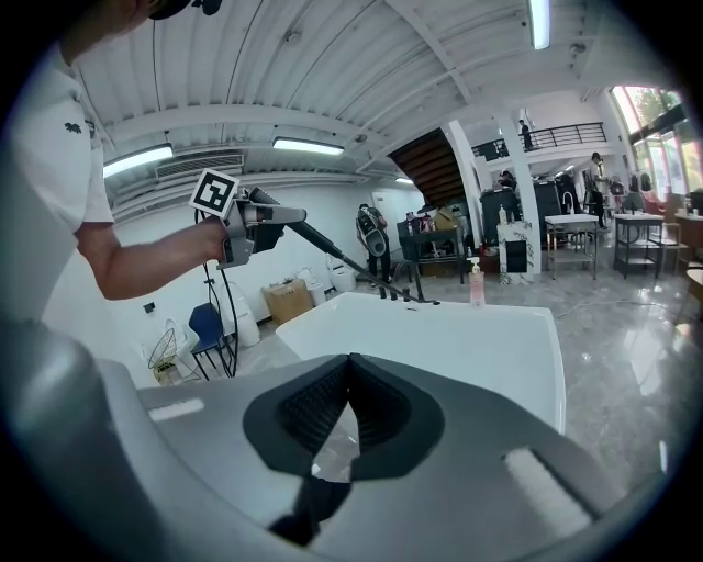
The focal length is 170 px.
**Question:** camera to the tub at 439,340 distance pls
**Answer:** 0.64m

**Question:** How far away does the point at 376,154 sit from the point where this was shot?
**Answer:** 2.95m

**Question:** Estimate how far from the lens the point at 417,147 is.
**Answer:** 2.90m

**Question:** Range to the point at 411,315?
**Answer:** 0.93m

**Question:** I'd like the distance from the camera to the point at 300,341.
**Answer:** 0.90m

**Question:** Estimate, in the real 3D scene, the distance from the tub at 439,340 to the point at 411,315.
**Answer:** 0.29m

